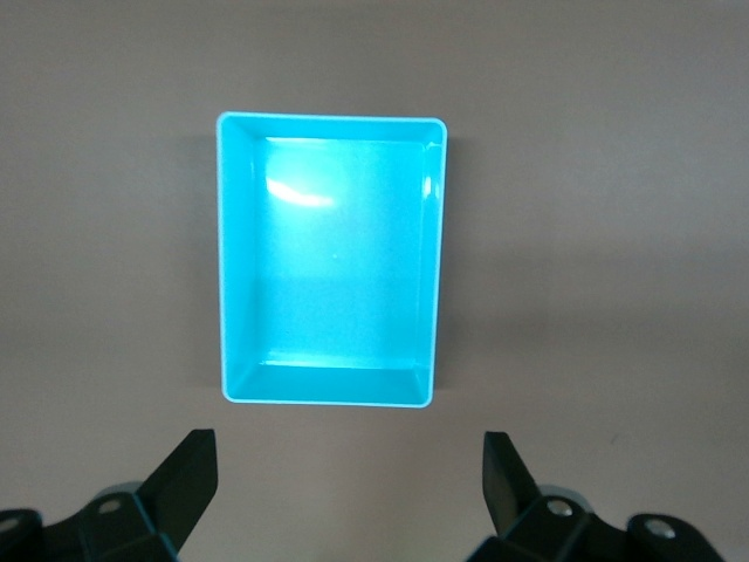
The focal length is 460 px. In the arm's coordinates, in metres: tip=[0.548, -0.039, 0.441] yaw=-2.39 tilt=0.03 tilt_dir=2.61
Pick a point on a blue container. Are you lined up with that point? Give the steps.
Blue container: pixel (234, 258)
Going straight down, the gripper lands at: (367, 292)
Offset right in the image ≈ -0.155 m
Offset up in the image ≈ 0.053 m
Image right, in the arm's axes = (cos(yaw), sin(yaw)) = (cos(-2.39), sin(-2.39)) = (-0.731, -0.683)
Image up, in the arm's axes = (-sin(yaw), cos(yaw)) = (0.683, -0.731)
Move = offset right × image right + offset up × image up = -0.155 × (-0.731, -0.683) + 0.053 × (0.683, -0.731) = (0.150, 0.067) m
New position = tip + move = (0.548, -0.039) + (0.150, 0.067) = (0.698, 0.028) m
Distance to move = √(0.150² + 0.067²) = 0.164 m
Lined up (within 0.02 m)? 0.164 ≥ 0.02, so no
